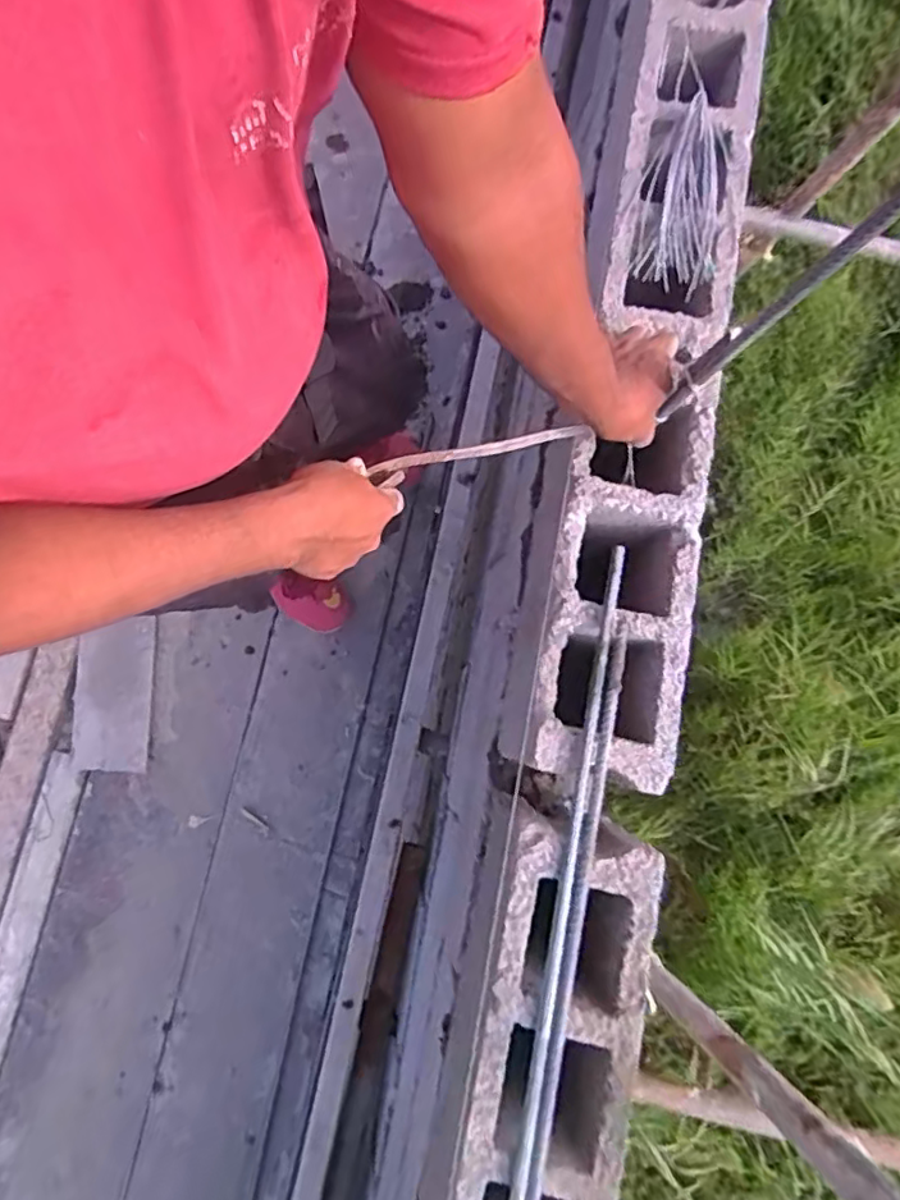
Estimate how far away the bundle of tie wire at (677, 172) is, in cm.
71.2
